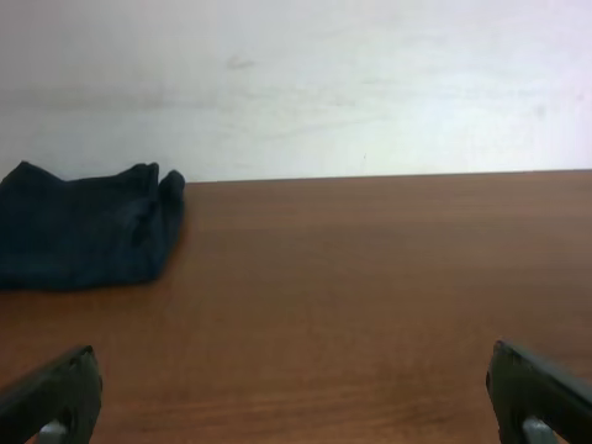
Operator: Between the point at (550, 401) and the point at (9, 90), which is at greater depth?
Robot: point at (9, 90)
Operator: Measure the point at (550, 401) to the point at (25, 19), straight line. Use mm.
Robot: 668
Operator: How far off is the point at (543, 387) from the point at (533, 75) in mm?
Robot: 643
Operator: I want the depth gap: how far behind the point at (153, 291) is the point at (533, 75) in mm?
Robot: 190
Operator: From the camera, how far is the point at (543, 387) in mm?
Robot: 74
Operator: depth from camera for the point at (408, 267)
Use mm.
Robot: 424
